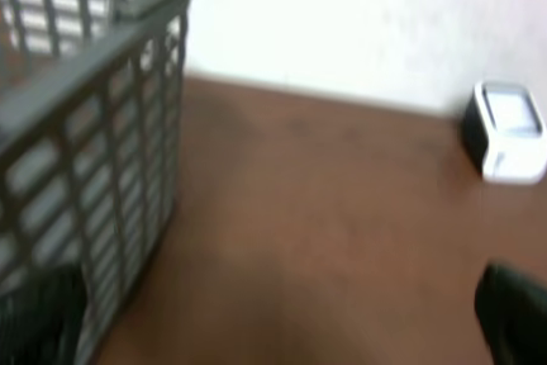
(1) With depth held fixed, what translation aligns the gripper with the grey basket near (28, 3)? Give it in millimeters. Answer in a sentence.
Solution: You point straight at the grey basket after moving 228 mm left and 18 mm up.
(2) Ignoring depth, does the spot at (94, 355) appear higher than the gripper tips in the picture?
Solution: No.
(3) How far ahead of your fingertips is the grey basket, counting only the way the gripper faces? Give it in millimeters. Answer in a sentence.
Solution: The forward distance from the fingertips along the approach axis to the grey basket is 317 mm.
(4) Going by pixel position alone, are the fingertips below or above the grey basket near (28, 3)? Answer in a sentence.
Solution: The fingertips appear below the grey basket near (28, 3) in the image.
